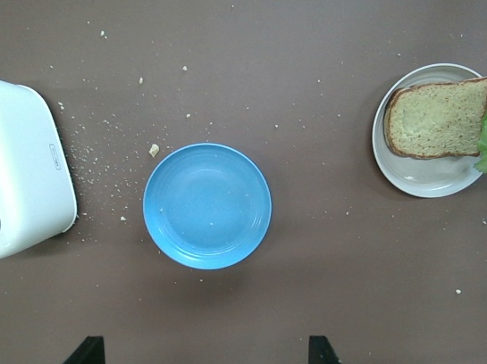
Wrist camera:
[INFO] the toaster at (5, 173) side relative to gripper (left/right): Left
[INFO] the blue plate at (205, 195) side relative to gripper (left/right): Left
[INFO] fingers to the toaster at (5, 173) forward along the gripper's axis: 24 cm
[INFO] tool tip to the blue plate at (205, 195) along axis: 39 cm
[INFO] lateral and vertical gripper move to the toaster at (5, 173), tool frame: 25 cm left; 9 cm up
